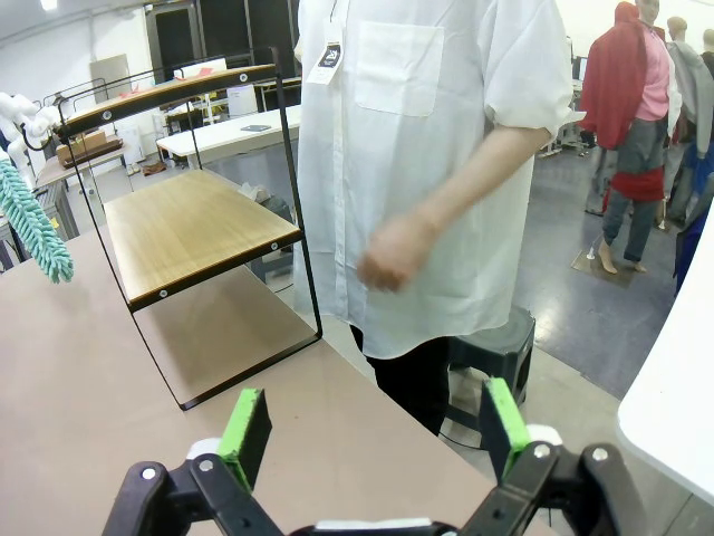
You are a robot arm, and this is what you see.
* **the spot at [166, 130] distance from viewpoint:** 4.787 m.
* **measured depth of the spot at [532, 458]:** 0.089 m.
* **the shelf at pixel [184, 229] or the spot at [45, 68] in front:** The shelf at pixel [184, 229].
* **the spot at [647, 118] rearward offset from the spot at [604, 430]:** 0.344 m.
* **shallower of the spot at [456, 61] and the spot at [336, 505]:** The spot at [336, 505].
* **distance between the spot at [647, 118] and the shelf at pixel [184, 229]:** 2.074 m.
